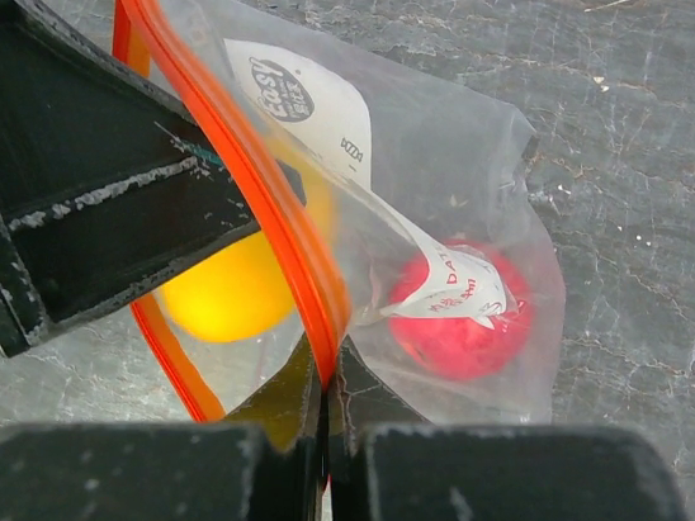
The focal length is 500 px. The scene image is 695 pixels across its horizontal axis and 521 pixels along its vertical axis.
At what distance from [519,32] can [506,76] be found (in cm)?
3.3

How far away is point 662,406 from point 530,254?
130 mm

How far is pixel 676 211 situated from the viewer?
33.3 cm

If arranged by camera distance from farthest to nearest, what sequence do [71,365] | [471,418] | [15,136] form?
[71,365], [471,418], [15,136]

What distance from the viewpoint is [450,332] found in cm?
30.3

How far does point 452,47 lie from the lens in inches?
13.78

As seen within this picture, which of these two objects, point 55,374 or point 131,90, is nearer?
point 131,90

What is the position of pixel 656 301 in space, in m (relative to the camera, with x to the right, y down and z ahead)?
(0.204, 0.027, 0.330)

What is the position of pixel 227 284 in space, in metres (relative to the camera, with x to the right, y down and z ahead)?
(-0.040, 0.008, 0.164)

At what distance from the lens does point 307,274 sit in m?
0.107

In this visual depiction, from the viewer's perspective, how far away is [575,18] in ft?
1.139

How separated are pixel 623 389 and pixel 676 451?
0.051 metres

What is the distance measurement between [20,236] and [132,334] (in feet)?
0.884

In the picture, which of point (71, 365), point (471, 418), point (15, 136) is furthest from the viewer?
point (71, 365)

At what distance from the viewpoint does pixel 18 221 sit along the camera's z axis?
0.097m

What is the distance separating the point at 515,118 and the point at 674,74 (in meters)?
0.109

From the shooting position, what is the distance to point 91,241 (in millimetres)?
108

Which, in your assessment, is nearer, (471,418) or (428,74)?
(471,418)

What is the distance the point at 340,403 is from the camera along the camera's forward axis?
0.089 m

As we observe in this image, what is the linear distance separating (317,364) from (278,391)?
0.017 metres

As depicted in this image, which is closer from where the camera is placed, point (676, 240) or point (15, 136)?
point (15, 136)

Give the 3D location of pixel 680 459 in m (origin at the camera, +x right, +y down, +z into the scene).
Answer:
(0.216, 0.129, 0.321)

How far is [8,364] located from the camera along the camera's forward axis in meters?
0.349
